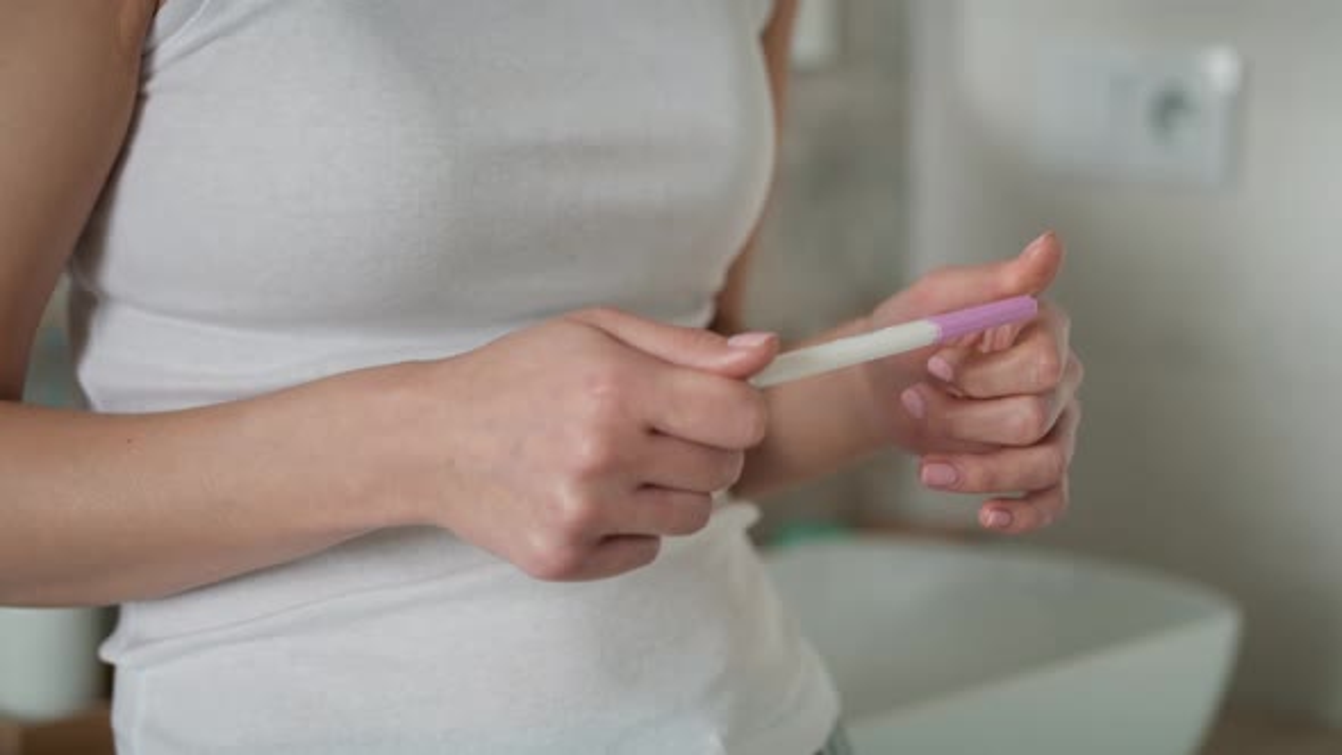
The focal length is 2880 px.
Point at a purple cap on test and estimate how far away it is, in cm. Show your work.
Pixel: (983, 317)
Edges: (938, 328), (1038, 303)
Apparent size = sqrt((1038 - 938)^2 + (328 - 303)^2) = 103 px
Physical size: about 3.0 cm
Depth = focal length * physical size / apparent size = 2880 * 3.0 / 103 = 83.9 cm
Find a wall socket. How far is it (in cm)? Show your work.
Pixel: (1138, 112)
Edges: (1036, 108), (1236, 117)
Apparent size = sqrt((1236 - 1036)^2 + (117 - 108)^2) = 200 px
Physical size: about 11.7 cm
Depth = focal length * physical size / apparent size = 2880 * 11.7 / 200 = 168.5 cm
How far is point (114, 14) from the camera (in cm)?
80.1
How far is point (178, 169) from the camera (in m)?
0.831
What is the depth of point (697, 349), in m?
0.768
